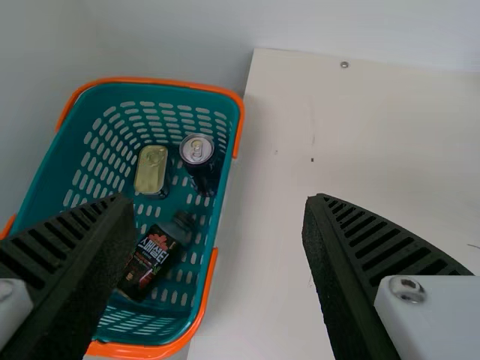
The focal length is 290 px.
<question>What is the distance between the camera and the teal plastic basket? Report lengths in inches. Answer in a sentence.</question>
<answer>It's roughly 19.2 inches from the lens.</answer>
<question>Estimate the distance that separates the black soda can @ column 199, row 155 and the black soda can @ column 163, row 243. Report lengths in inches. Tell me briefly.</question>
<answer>About 6.3 inches, straight-line.</answer>
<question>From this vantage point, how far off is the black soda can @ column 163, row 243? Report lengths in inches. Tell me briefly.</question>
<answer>Somewhere near 19.0 inches.</answer>
